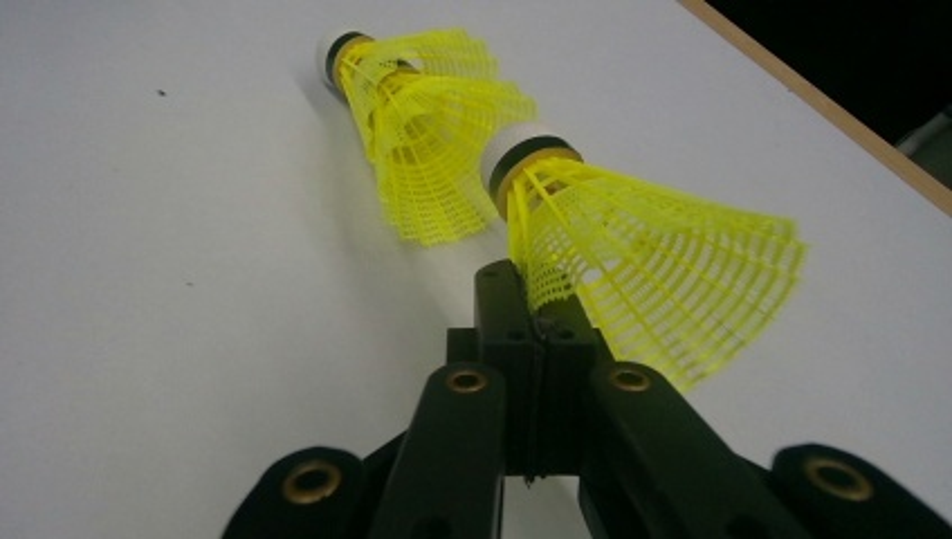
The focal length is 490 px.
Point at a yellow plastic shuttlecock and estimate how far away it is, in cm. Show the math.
Pixel: (427, 97)
Edge pixels: (406, 36), (486, 221)
Span in pixels = √((486 - 406)² + (221 - 36)²) = 202 px
Physical span ≈ 7.7 cm
Depth = focal length × physical span / span in pixels = 490 × 7.7 / 202 = 18.7 cm
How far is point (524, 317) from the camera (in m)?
0.085
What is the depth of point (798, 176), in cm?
28.9
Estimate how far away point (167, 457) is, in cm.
12.4
